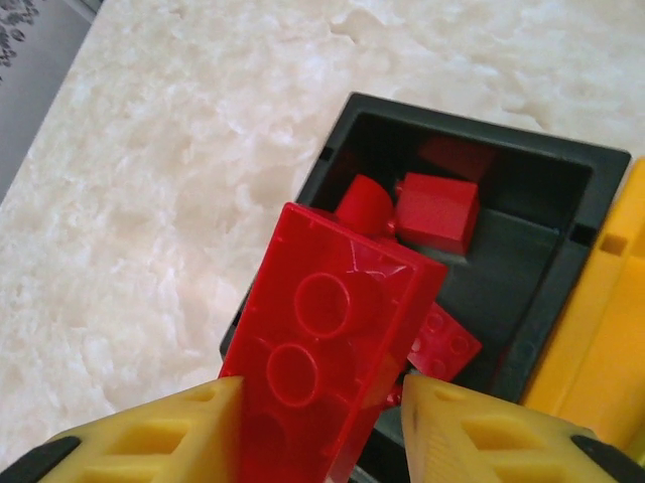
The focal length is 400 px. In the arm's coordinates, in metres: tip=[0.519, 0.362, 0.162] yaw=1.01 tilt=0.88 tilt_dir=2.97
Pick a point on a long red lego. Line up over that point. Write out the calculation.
Long red lego: at (323, 343)
Spot straight below the gripper: (325, 395)
Error right in the image ≈ 0.007 m
Error up in the image ≈ 0.010 m
Image right, in the arm's axes = (cos(yaw), sin(yaw)) = (cos(1.01), sin(1.01)) = (0.532, 0.847)
Image up, in the arm's axes = (-sin(yaw), cos(yaw)) = (-0.847, 0.532)
Move = error right × image right + error up × image up = 0.007 × (0.532, 0.847) + 0.010 × (-0.847, 0.532) = (-0.005, 0.011) m
New position = tip + move = (0.519, 0.362) + (-0.005, 0.011) = (0.514, 0.373) m
Length of the move = √((-0.005)² + 0.011²) = 0.012 m
Already lined up (within 0.02 m)? 0.012 < 0.02, so yes
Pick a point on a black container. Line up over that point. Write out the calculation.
Black container: at (473, 126)
Spot straight below the gripper: (325, 395)
Error right in the image ≈ 0.042 m
Error up in the image ≈ 0.104 m
Image right, in the arm's axes = (cos(yaw), sin(yaw)) = (cos(1.01), sin(1.01)) = (0.532, 0.847)
Image up, in the arm's axes = (-sin(yaw), cos(yaw)) = (-0.847, 0.532)
Move = error right × image right + error up × image up = 0.042 × (0.532, 0.847) + 0.104 × (-0.847, 0.532) = (-0.066, 0.091) m
New position = tip + move = (0.519, 0.362) + (-0.066, 0.091) = (0.453, 0.453) m
Length of the move = √((-0.066)² + 0.091²) = 0.112 m
Already lined up (within 0.02 m)? 0.112 ≥ 0.02, so no
